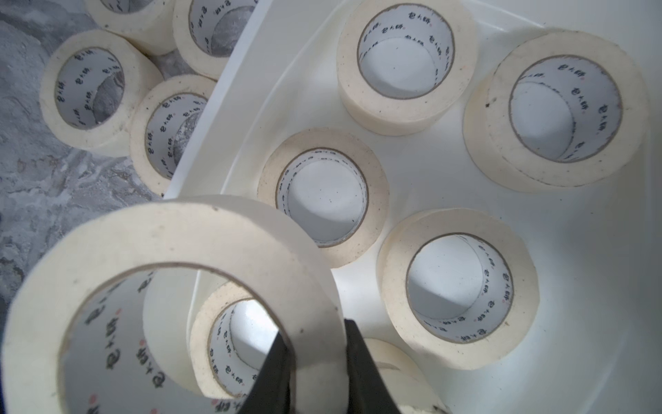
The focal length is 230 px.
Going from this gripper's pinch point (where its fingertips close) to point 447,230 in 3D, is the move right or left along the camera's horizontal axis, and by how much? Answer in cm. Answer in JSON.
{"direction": "right", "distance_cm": 10.4}

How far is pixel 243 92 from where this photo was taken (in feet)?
0.582

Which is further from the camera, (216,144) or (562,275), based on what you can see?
(562,275)

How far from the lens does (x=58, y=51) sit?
0.257m

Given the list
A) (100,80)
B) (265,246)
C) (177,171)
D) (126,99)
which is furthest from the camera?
(100,80)

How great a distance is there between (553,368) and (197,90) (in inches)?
15.49

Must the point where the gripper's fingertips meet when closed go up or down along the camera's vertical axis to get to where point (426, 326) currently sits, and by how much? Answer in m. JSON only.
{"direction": "down", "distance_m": 0.043}

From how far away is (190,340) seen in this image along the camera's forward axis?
20.7cm

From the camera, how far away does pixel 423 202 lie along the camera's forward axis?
228 mm

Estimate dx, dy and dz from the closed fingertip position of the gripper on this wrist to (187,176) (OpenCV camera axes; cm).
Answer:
(-9.5, -6.8, 6.9)

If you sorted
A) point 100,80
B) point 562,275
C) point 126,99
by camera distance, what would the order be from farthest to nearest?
point 100,80, point 126,99, point 562,275

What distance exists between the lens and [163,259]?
73mm

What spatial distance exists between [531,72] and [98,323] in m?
0.338

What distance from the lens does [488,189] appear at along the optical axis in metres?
0.224

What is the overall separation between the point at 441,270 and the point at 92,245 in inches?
9.62

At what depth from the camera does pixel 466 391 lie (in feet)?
0.696

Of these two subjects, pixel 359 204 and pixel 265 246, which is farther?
pixel 359 204

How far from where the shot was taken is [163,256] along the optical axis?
0.238 feet

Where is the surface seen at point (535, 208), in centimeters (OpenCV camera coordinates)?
(20.3, 0.5, 21.8)

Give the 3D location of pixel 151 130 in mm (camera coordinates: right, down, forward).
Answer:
(-173, -69, 238)

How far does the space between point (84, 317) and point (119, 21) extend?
31.1 centimetres

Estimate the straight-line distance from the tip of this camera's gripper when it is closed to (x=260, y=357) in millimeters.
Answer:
178

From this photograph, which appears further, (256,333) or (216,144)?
(256,333)

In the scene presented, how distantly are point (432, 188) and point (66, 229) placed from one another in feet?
1.301

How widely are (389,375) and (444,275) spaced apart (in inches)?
3.90

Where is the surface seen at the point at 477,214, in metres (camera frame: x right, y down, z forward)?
(0.128, 0.009, 0.188)

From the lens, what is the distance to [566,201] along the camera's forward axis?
0.214 metres
